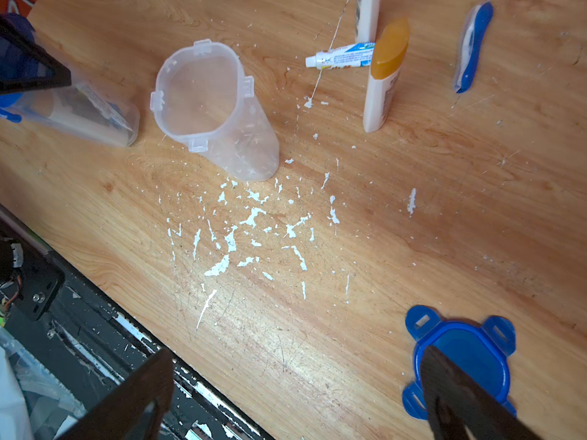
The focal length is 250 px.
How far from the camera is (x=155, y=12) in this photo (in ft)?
1.333

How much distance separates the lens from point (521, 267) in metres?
0.258

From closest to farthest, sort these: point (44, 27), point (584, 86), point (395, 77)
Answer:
point (395, 77), point (584, 86), point (44, 27)

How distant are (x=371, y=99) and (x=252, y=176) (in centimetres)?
15.2

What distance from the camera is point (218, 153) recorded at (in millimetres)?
225

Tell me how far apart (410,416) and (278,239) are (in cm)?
22.3

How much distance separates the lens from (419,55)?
1.014ft

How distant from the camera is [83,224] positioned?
379mm

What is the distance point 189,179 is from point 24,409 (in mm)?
366

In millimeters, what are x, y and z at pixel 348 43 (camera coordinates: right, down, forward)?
(74, -218, 331)

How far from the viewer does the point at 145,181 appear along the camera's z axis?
36.7cm

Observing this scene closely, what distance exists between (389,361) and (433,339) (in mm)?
51

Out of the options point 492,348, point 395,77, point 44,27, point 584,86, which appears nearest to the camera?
point 395,77

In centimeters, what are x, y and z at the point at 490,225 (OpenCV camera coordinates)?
(21.2, 0.5, 26.9)

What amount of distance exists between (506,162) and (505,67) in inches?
4.21

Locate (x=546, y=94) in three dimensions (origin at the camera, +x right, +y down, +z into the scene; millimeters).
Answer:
(281, -130, 274)

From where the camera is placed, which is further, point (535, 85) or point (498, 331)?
point (535, 85)

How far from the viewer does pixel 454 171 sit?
284 mm

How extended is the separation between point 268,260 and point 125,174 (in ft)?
0.817

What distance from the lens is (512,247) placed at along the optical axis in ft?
0.861

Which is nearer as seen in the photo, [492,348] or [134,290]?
[492,348]

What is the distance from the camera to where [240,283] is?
318mm

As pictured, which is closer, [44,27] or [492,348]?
[492,348]
